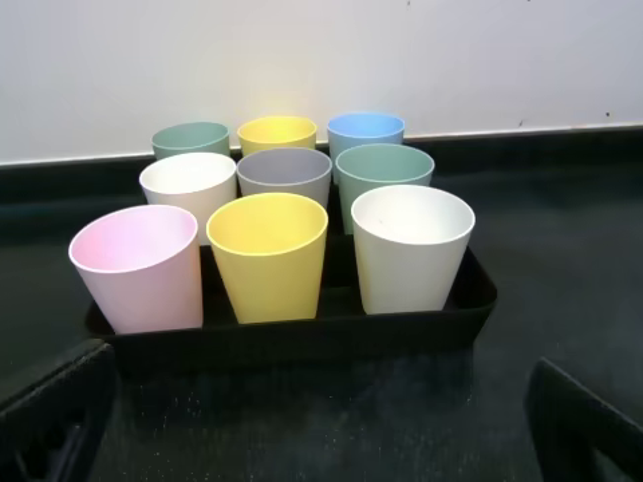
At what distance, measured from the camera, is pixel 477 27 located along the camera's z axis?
0.444 metres

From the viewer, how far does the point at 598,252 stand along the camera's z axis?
390 mm

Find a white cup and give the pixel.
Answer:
[189, 189]

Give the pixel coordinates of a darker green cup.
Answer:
(190, 139)

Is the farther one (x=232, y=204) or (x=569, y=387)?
(x=232, y=204)

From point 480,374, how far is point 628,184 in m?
0.366

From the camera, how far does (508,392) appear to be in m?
0.263

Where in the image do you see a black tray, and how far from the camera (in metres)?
[296, 340], 0.265 metres

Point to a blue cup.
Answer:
[365,129]

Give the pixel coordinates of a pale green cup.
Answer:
[385,177]

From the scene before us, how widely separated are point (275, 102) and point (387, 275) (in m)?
0.275

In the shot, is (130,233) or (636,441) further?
(130,233)

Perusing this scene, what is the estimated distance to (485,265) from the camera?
374 millimetres

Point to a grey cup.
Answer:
(284, 181)

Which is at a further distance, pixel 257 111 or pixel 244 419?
pixel 257 111

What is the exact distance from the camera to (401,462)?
22.7 centimetres

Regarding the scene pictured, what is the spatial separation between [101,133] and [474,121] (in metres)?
0.411

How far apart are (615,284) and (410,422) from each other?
8.62 inches

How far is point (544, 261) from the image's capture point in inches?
14.88

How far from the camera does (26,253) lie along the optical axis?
395 mm

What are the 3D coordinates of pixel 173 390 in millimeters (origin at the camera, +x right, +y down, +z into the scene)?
(-93, 93, 266)

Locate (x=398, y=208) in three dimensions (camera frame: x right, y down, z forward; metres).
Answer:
(0.051, -0.022, 0.294)

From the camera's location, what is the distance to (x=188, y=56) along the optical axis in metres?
0.425
